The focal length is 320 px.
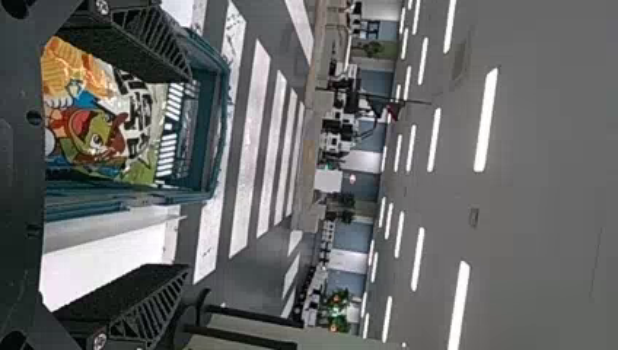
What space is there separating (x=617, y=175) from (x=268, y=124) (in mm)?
3247

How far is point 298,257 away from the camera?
8623mm

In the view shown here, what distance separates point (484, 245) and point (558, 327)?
1.361m

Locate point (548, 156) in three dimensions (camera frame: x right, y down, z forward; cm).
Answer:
(199.8, -14.0, 261.2)

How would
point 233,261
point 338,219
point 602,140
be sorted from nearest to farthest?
point 602,140 < point 233,261 < point 338,219

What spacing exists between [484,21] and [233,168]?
4.211 meters

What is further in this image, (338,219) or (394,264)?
(338,219)

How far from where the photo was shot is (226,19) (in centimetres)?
242.1

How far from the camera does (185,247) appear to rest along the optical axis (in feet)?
7.552

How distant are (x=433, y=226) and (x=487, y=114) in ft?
7.954

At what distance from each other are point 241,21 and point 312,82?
387.3cm

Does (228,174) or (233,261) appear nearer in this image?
(228,174)

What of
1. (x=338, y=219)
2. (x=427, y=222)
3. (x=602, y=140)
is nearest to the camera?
(x=602, y=140)

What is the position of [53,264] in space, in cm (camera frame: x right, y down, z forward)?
(-32.7, 11.7, 40.0)

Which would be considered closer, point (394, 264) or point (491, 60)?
point (491, 60)

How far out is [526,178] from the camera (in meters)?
2.887

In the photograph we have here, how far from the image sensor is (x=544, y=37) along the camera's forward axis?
2.940 m

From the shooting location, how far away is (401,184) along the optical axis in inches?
367.49

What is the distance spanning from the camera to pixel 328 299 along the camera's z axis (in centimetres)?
1033.7

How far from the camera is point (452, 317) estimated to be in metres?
4.046

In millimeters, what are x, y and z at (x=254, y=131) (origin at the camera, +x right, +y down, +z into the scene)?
(-604, -459, 3491)

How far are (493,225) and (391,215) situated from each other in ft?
23.713

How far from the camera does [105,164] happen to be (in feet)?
1.080
